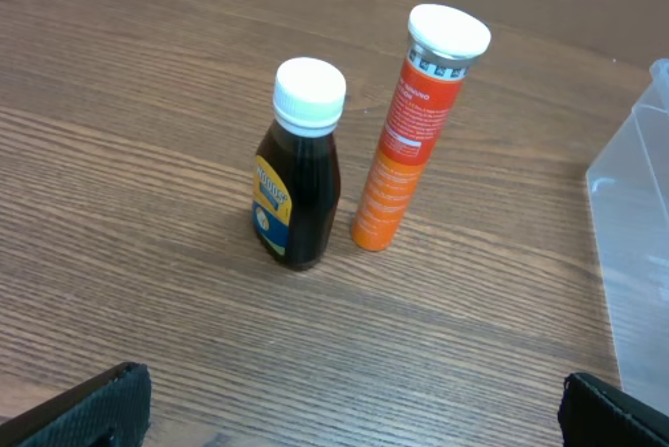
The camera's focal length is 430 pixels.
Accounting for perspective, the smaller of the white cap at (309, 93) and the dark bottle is the white cap.
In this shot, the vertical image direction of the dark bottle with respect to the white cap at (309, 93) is down.
